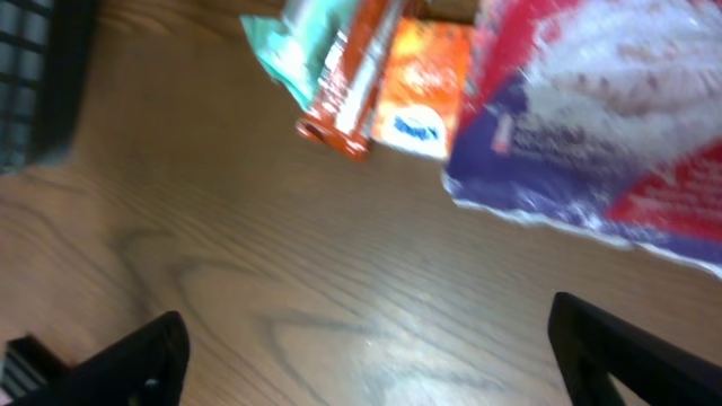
Which way, right or left in the image, would the orange pack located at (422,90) be shoved if the packet located at (588,152) were pushed straight into it? left
If a caption for this image read 'the packet located at (588,152) is on the left, the orange pack is on the right', would the caption contain an error? yes
